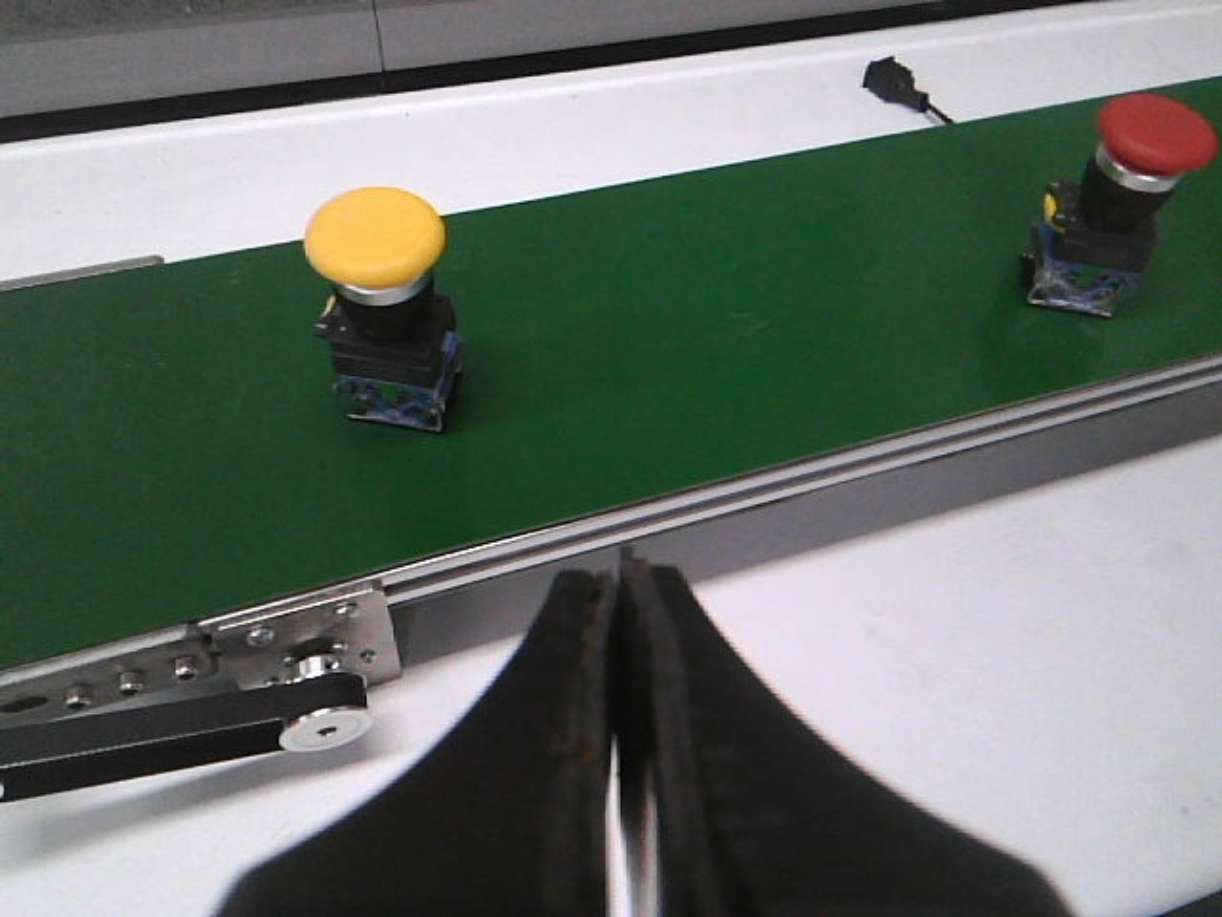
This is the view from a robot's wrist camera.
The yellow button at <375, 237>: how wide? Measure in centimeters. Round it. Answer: Looks like 4 centimeters.
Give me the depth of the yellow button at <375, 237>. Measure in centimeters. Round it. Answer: Looks like 26 centimeters.
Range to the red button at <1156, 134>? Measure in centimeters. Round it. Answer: The camera is 31 centimeters from the red button at <1156, 134>.
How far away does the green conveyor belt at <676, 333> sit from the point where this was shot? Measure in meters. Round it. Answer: The depth is 0.35 meters.
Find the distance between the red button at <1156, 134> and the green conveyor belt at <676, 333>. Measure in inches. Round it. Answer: The distance is about 7 inches.
